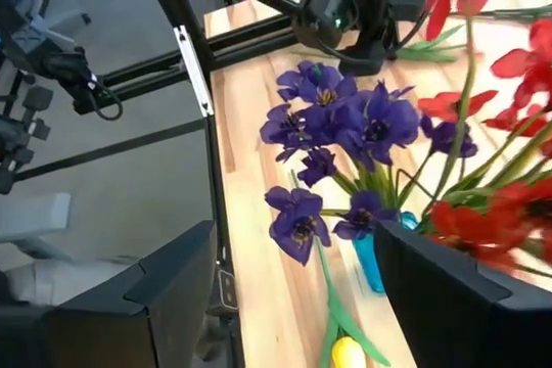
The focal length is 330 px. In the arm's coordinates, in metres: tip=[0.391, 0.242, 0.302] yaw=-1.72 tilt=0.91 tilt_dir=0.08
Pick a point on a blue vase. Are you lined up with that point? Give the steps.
Blue vase: at (368, 266)
Where the gripper would land if it went straight down: (358, 329)
Error right in the image ~ 0.020 m
Error up in the image ~ 0.050 m
Image right, in the arm's axes = (cos(yaw), sin(yaw)) = (cos(-1.72), sin(-1.72)) = (-0.149, -0.989)
Image up, in the arm's axes = (-sin(yaw), cos(yaw)) = (0.989, -0.149)
Move = error right * image right + error up * image up = 0.020 * (-0.149, -0.989) + 0.050 * (0.989, -0.149) = (0.046, -0.027) m
Goal = tip + move = (0.391, 0.242) + (0.046, -0.027) = (0.437, 0.215) m
Distance to move = sqrt(0.046**2 + (-0.027)**2) = 0.053 m
Lined up (within 0.02 m)? 0.053 >= 0.02, so no
